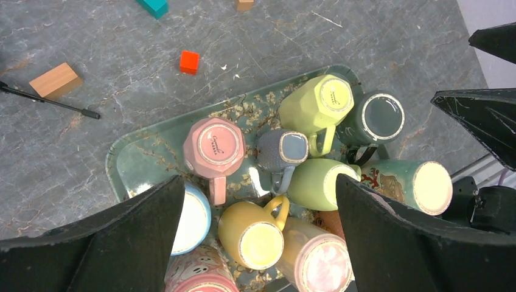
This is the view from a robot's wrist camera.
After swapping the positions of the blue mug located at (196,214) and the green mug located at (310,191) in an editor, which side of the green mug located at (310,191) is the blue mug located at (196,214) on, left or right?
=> right
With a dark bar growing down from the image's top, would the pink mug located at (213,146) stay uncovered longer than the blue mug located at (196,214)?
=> no
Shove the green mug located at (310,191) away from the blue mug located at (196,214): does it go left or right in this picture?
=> right
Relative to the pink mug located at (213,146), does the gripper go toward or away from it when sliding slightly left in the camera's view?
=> toward
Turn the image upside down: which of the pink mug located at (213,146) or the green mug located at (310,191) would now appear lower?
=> the pink mug
